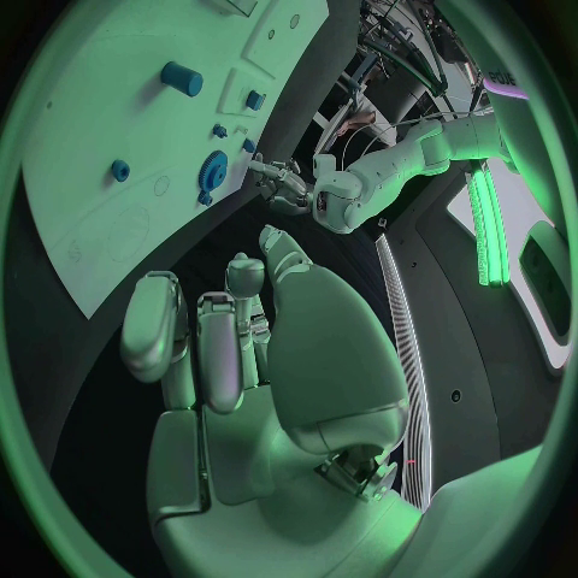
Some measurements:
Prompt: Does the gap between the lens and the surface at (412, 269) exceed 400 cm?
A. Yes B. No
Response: B

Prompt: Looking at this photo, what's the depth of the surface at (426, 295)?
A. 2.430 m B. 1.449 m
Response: B

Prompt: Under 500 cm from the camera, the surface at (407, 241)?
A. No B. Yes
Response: B

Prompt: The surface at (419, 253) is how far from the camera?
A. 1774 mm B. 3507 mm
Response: A

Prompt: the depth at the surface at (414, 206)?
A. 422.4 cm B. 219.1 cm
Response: B

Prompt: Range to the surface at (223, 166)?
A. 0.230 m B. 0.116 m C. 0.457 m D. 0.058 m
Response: A

